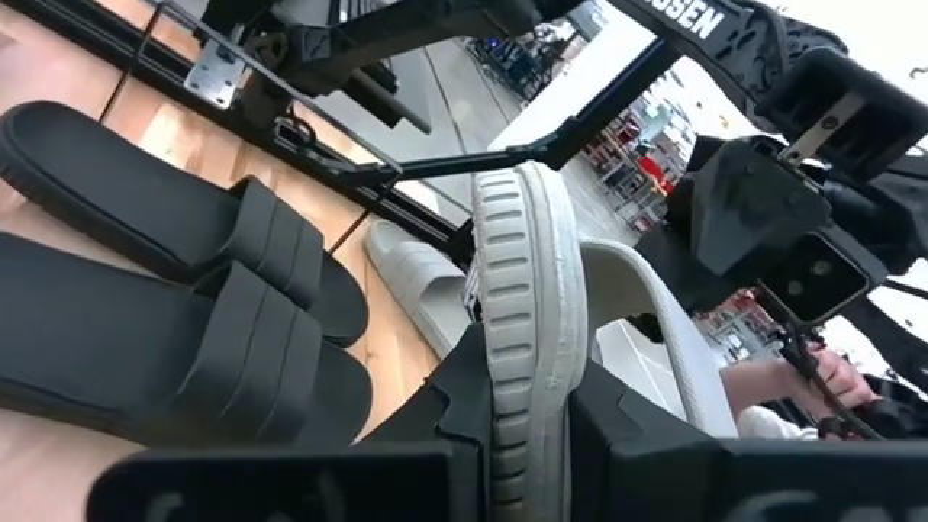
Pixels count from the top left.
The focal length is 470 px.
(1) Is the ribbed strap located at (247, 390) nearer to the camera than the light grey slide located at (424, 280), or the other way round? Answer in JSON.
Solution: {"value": "ribbed strap"}
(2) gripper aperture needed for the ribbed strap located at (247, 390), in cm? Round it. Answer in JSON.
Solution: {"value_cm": 7}
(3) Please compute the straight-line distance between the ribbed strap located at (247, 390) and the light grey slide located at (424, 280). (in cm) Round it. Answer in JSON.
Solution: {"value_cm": 35}
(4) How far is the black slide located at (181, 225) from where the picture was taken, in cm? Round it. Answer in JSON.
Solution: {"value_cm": 34}
